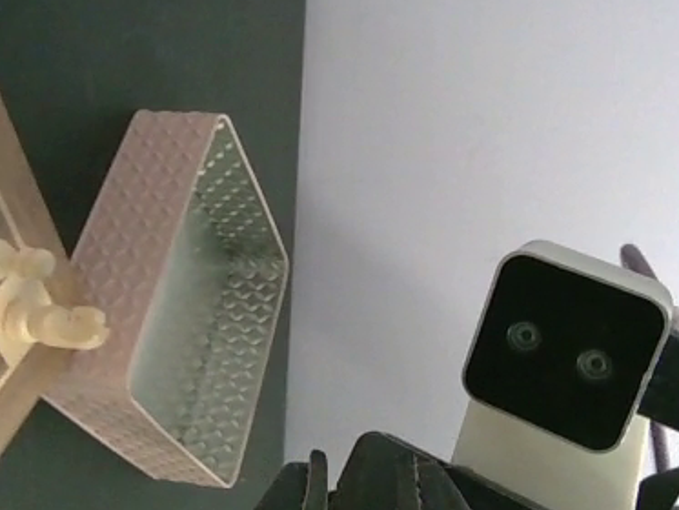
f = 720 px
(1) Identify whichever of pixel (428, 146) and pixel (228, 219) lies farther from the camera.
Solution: pixel (428, 146)
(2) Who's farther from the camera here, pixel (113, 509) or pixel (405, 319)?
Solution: pixel (405, 319)
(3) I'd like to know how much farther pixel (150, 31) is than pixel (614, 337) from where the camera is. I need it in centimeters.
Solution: 24.5
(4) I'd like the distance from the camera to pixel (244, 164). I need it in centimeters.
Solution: 44.3
